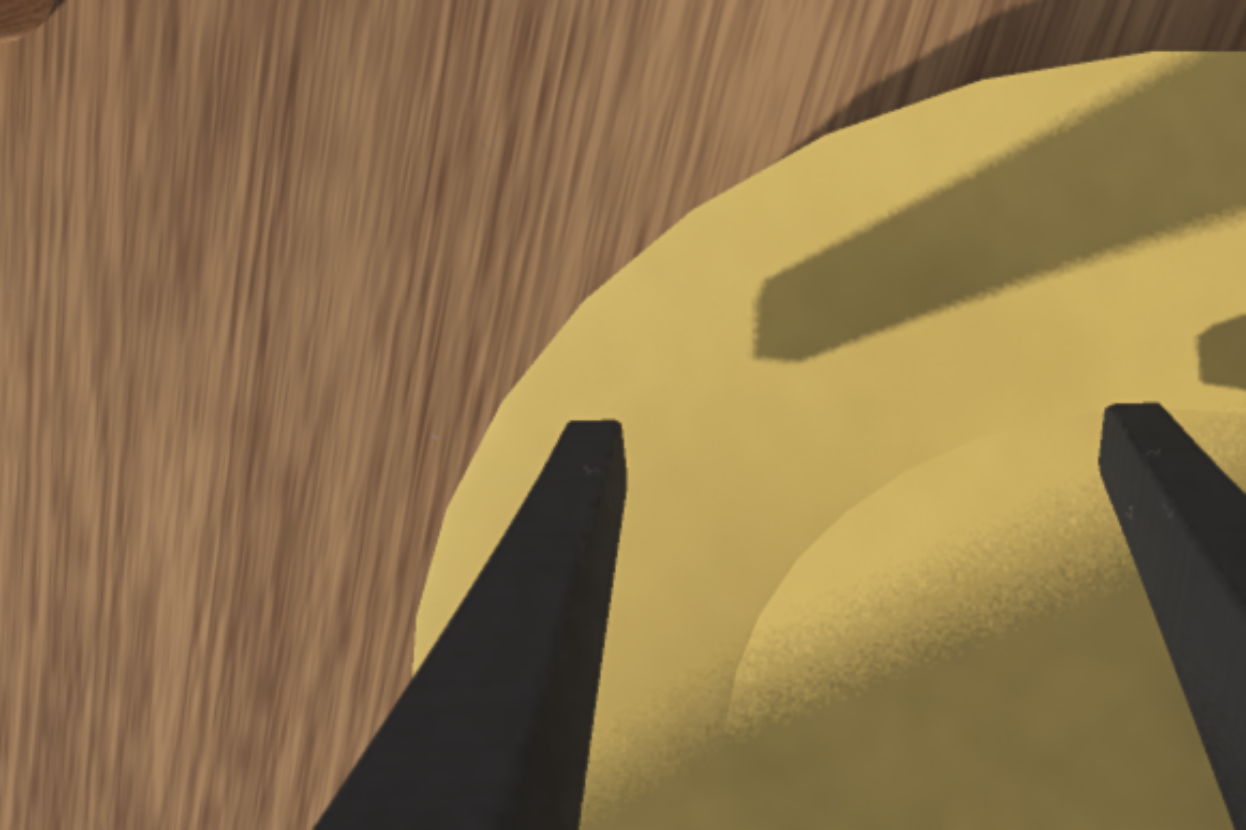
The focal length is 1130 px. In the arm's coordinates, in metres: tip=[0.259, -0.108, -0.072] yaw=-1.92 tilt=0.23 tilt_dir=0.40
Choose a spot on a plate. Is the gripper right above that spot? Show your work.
Plate: at (959, 378)
Going straight down, the gripper lands at: (869, 407)
Gap right in the picture ≈ 0.012 m
Gap up in the picture ≈ 0.004 m
Picture right, in the arm's axes = (cos(yaw), sin(yaw)) = (cos(-1.92), sin(-1.92)) = (-0.342, -0.940)
Picture up, in the arm's axes = (-sin(yaw), cos(yaw)) = (0.940, -0.342)
Move = gap right * picture right + gap up * picture up = 0.012 * (-0.342, -0.940) + 0.004 * (0.940, -0.342) = (0.000, -0.013) m
New position = tip + move = (0.259, -0.108) + (0.000, -0.013) = (0.259, -0.121) m
Length of the move = sqrt(0.000^2 + (-0.013)^2) = 0.013 m
Lined up (within 0.02 m)? 0.013 < 0.02, so yes
